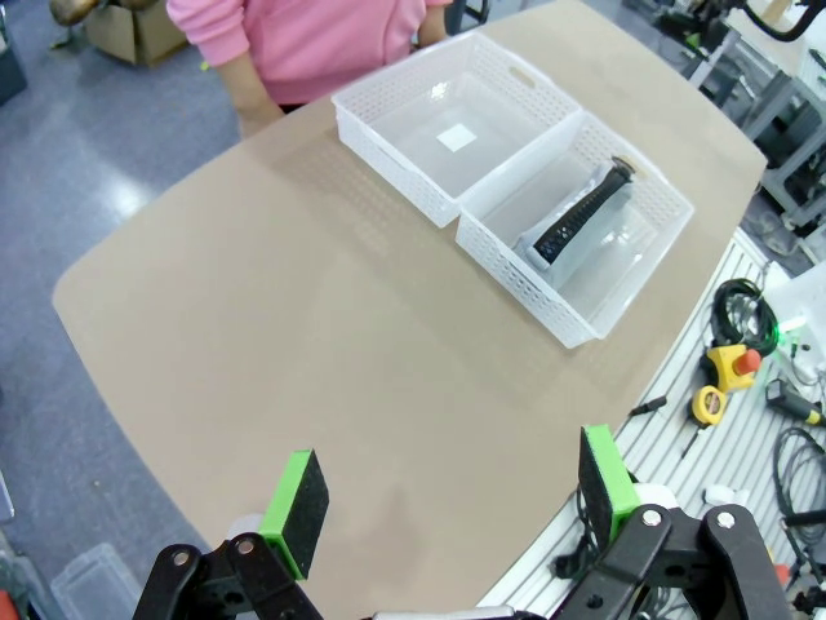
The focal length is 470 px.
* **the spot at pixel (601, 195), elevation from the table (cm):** 10
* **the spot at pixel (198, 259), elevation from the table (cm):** 0
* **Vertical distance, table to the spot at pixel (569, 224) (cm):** 9
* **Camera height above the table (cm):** 48
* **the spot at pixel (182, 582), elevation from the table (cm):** 38
